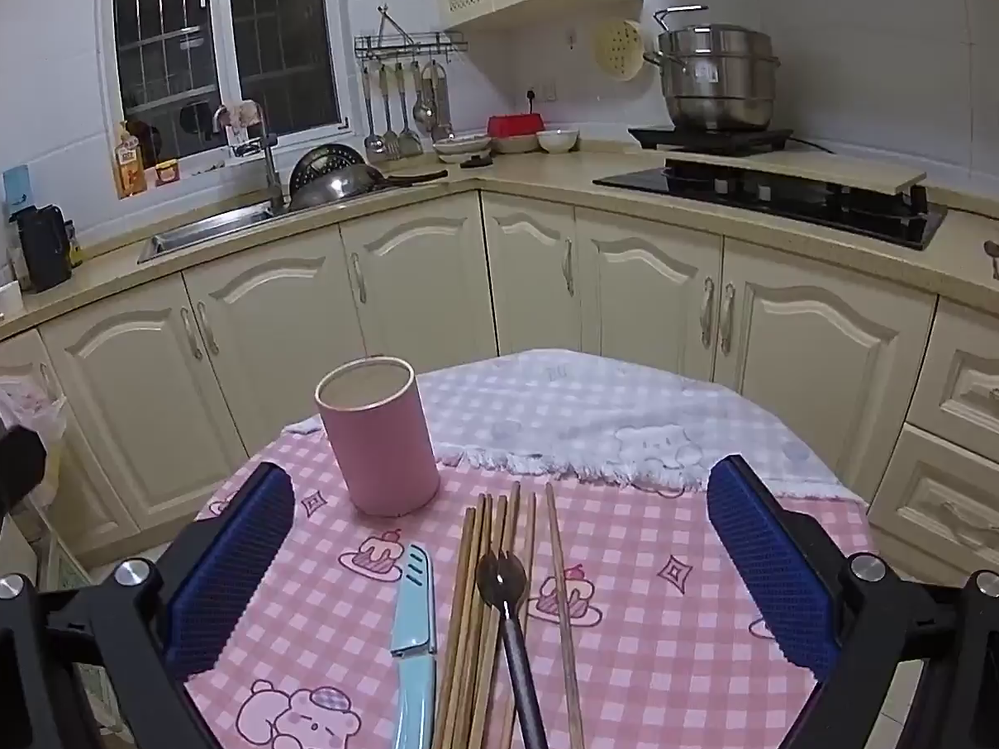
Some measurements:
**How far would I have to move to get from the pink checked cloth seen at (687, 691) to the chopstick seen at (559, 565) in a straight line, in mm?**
132 mm

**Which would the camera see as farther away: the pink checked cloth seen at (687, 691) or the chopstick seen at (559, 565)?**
The chopstick

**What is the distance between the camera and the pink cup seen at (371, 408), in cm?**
35.1 cm

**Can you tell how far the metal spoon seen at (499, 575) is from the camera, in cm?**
31.3 cm

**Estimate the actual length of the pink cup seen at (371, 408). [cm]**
13.5 cm

